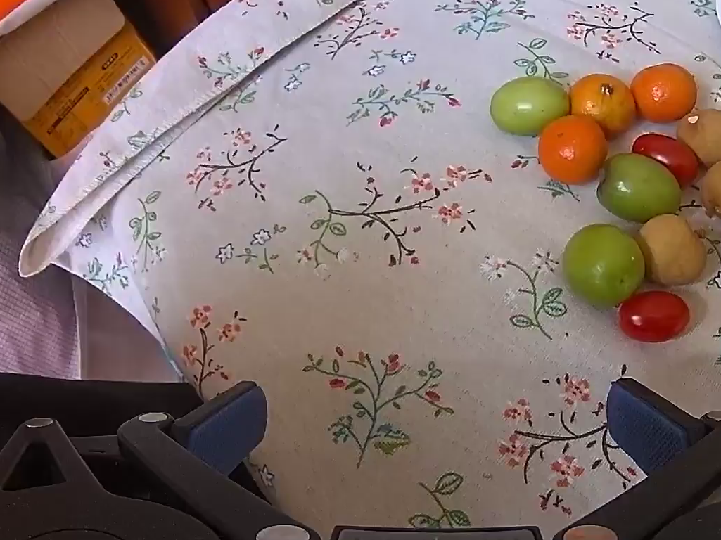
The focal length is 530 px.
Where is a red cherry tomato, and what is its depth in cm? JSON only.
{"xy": [654, 313], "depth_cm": 18.1}
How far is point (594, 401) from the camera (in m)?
0.18
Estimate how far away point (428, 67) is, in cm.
27.0
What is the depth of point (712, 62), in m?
0.25
